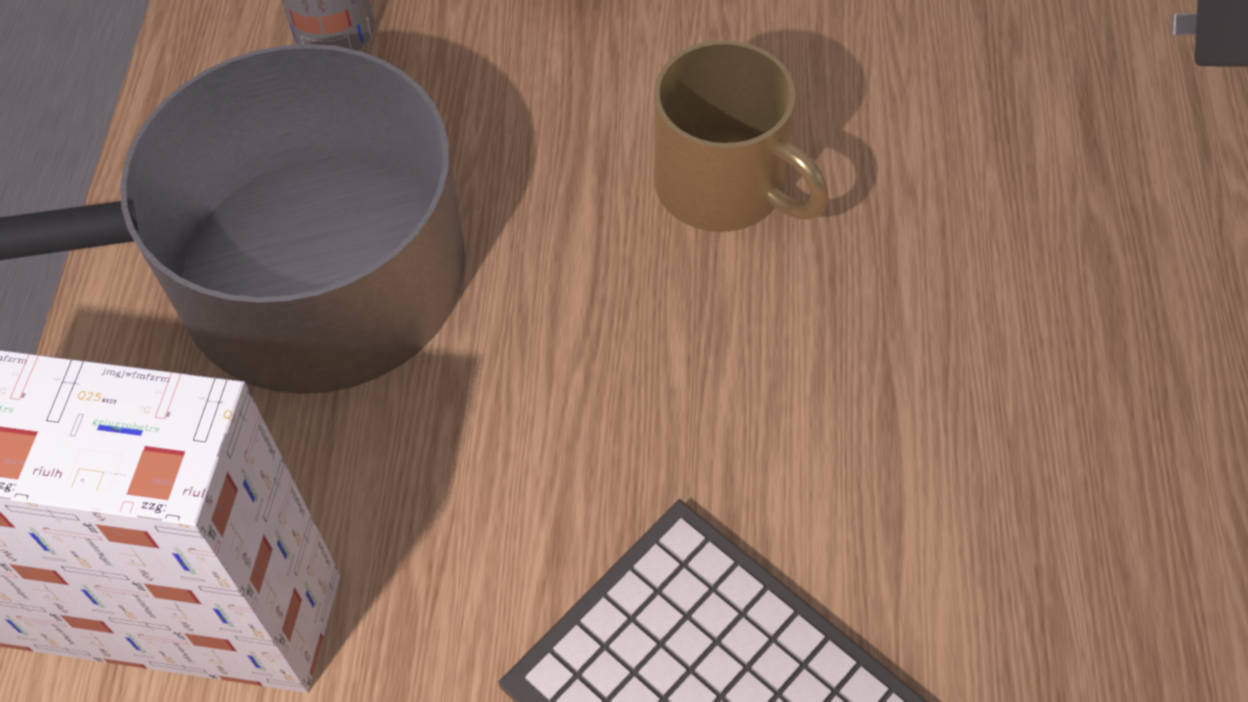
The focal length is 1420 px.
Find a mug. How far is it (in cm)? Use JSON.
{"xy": [728, 111], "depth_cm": 84.8}
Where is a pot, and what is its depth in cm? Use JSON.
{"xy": [287, 216], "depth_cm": 83.4}
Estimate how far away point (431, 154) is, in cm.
80.2
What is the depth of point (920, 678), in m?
0.69
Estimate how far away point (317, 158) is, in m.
0.86
